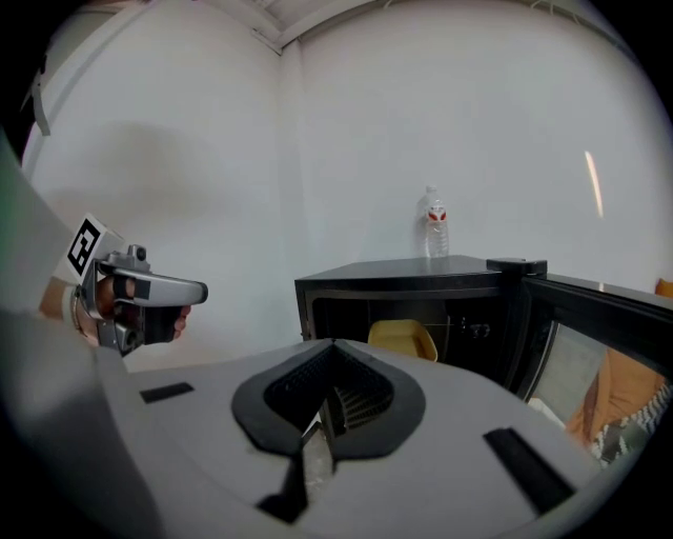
what depth is point (372,132) at
[cm] Answer: 51.7
Tell me how far into the scene point (329,261) sits, measured from the camera. [cm] Answer: 67.4
Is it point (460,194) or point (301,230) that's closer to the camera? Answer: point (460,194)
Less than 100 cm between the lens and point (327,153)? Answer: Yes.
How far does point (248,153) lie from the point of view of this shot (cm)? Answer: 54.2
Along the viewing direction, how far away is point (347,128) (cm)? Answer: 55.8
What's the spatial distance between point (329,261) and point (372,132) (cm)? Answer: 56.4
